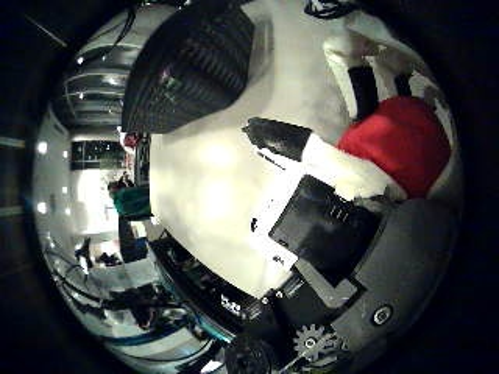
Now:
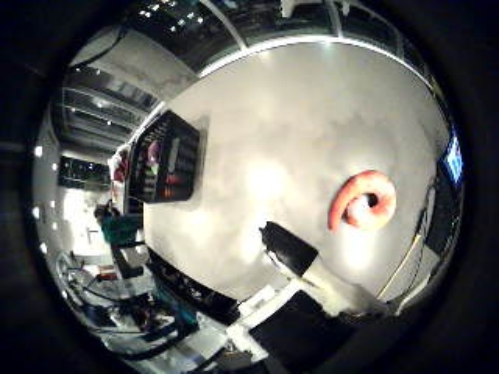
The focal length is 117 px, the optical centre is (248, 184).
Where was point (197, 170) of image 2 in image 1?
[255, 55]
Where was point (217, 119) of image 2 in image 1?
[284, 16]
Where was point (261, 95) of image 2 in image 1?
out of view
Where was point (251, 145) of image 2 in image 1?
out of view
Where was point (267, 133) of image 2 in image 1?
out of view
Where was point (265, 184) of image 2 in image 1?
out of view
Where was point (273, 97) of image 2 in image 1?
out of view
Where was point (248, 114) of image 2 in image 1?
out of view
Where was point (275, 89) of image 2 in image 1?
out of view
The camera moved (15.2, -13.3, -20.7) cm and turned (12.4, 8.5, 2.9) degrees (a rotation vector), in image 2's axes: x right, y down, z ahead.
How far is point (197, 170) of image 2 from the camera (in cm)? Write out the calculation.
Same point in image 1: (255, 55)
Lens distortion: too large to triangulate
Estimated depth ≈ 37.5 cm
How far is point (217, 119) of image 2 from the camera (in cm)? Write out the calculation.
Same point in image 1: (284, 16)
Lens distortion: too large to triangulate
Estimated depth ≈ 36.8 cm
